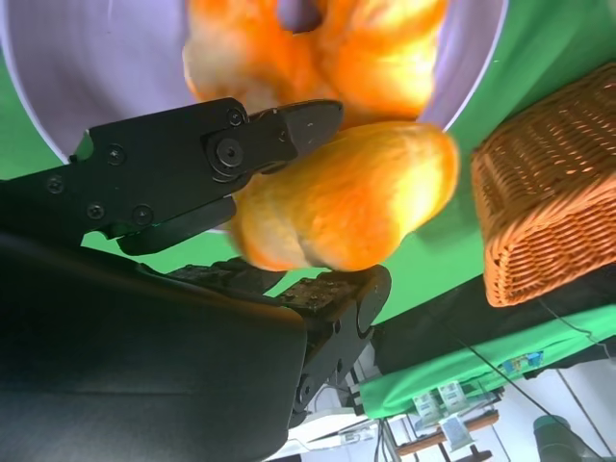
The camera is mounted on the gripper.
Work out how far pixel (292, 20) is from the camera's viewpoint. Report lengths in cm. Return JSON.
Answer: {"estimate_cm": 14.5}
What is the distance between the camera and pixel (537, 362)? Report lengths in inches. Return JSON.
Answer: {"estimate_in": 33.8}
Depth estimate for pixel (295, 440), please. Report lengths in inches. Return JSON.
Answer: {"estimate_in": 41.1}
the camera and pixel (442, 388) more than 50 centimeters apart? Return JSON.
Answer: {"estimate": true}
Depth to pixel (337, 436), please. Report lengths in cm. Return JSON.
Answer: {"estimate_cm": 120.3}
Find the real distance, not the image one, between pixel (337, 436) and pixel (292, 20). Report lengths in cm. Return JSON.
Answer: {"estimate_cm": 130.2}
